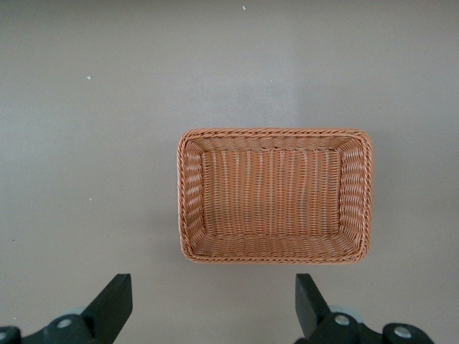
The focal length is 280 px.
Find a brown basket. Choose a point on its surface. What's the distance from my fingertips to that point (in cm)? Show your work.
Where the fingertips would meet: at (214, 280), depth ≈ 16.4 cm
Brown basket: at (270, 195), depth ≈ 54.8 cm
Forward = object depth - fingertip depth = 54.8 - 16.4 = 38.4 cm
Right of the fingertips ≈ 8.6 cm
Down from the fingertips ≈ -2.3 cm
Total distance = sqrt(forward^2 + right^2 + down^2) = sqrt(38.4^2 + 8.6^2 + (-2.3)^2) = 39.4 cm
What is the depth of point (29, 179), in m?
0.568
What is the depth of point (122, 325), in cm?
13.8
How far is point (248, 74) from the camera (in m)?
0.533
